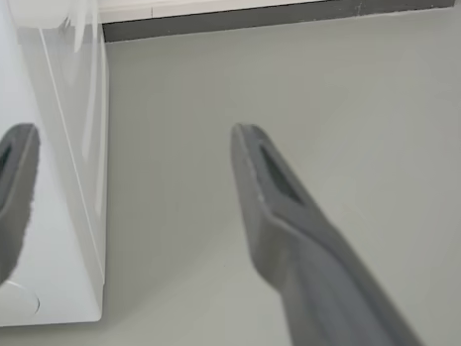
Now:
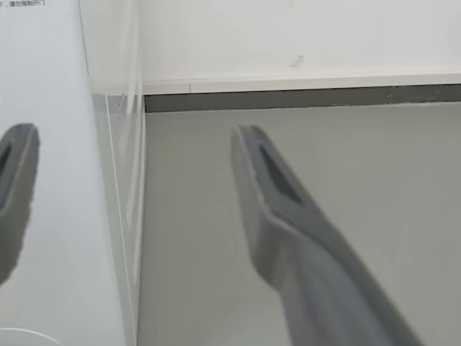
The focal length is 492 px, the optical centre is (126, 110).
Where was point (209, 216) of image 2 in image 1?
[176, 144]
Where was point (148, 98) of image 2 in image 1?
[106, 27]
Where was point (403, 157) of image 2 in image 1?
[371, 69]
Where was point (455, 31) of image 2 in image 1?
out of view
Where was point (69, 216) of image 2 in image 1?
hidden
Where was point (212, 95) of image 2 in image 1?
[174, 19]
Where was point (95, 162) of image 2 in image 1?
[26, 90]
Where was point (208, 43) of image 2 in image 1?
out of view
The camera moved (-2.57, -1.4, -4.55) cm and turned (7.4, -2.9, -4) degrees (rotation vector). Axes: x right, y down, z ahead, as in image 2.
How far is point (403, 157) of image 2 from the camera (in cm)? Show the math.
In image 1: (371, 69)
Lens distortion: small
Corrected for the turn = (371, 69) rotated by (-7.4, 2.9, 4) degrees = (403, 151)
Parallax in y = 151 - 157 = -6 px, too small to triangulate
Depth ≈ 85.6 cm
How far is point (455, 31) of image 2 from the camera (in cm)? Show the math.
In image 1: out of view, so can't triangulate
Depth ≈ 89.0 cm
